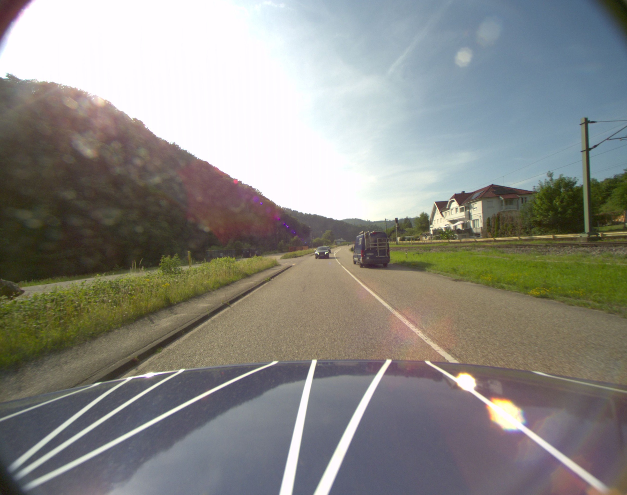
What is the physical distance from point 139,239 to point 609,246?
4081 inches

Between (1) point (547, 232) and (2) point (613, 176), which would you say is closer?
(1) point (547, 232)

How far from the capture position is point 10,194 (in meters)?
61.3

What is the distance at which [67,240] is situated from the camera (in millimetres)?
60947

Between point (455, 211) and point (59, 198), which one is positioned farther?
point (59, 198)

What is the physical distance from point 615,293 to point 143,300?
37.9 feet

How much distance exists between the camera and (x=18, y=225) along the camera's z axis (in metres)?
51.7

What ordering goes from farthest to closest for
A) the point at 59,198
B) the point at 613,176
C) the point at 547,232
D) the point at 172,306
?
the point at 59,198
the point at 613,176
the point at 547,232
the point at 172,306

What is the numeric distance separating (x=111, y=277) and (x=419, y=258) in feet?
109

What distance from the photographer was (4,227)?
55.8m

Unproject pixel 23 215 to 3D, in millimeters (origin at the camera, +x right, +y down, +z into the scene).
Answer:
(-80412, -9371, 60709)

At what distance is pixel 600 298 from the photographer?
5.13 meters

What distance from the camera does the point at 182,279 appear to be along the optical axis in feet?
27.0

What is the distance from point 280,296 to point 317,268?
30.7 ft

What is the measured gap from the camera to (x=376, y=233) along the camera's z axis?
14674 mm

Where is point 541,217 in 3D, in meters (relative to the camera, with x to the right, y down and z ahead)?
(28.07, -4.06, 27.28)

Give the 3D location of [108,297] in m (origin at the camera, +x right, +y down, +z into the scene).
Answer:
(-5.32, 1.22, 5.68)

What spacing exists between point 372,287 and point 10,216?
3517 inches

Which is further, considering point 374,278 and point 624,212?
point 624,212

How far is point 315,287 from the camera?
9058mm

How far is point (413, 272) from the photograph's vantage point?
13105 millimetres

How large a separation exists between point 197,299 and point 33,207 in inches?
3812

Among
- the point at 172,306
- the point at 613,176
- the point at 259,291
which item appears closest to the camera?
the point at 172,306
